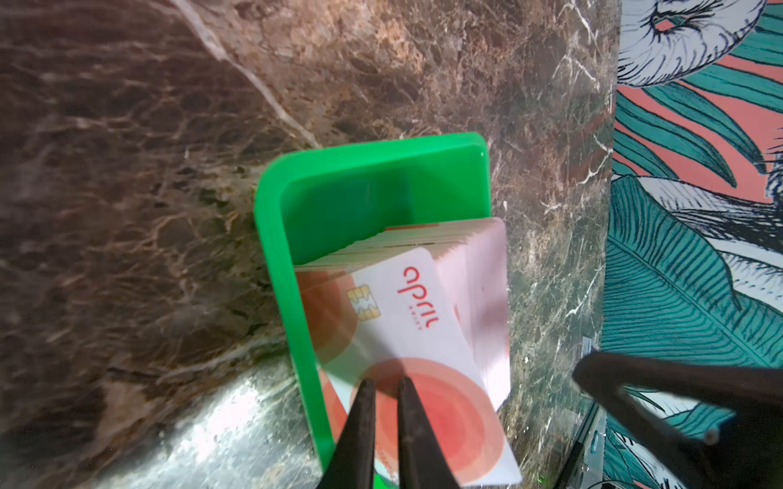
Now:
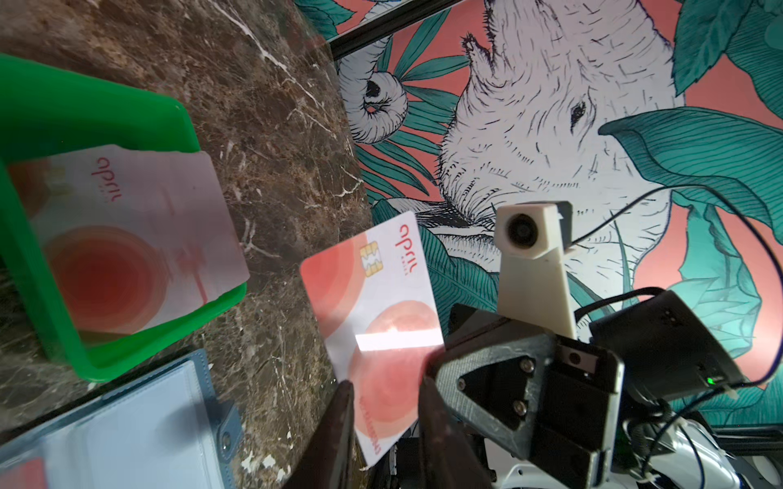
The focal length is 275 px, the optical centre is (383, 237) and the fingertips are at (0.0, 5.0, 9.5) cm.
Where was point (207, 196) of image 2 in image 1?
[496, 293]
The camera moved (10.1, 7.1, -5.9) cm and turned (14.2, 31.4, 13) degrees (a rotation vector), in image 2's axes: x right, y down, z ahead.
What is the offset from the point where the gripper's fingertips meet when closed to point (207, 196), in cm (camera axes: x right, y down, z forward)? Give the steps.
In image 1: (496, 293)
Lens distortion: small
With the camera's turn undone = (496, 293) rotated by (-14.2, -31.4, -13) degrees = (360, 352)
Disparity in y = 352 - 196 = 156 px
Pixels from centre = 352 - 237 = 115 px
Depth = (focal length * move down - pixels from centre * move ahead) / disparity = (275 * 7.1 - 115 * (-5.9)) / 156 = (1952.5 - (-678.5)) / 156 = 2631 / 156 = 16.9 cm
Right of the camera = (x - centre x) * depth / focal length = (207 - 383) * 16.9 / 275 = -10.8 cm
Down from the camera = (y - centre y) * depth / focal length = (196 - 237) * 16.9 / 275 = -2.5 cm
From the fingertips = (right, down, depth) - fingertips = (-10.8, -2.5, 16.9) - (0.0, 5.0, 9.5) = (-10.8, -7.5, 7.4) cm
Between the fingers? no
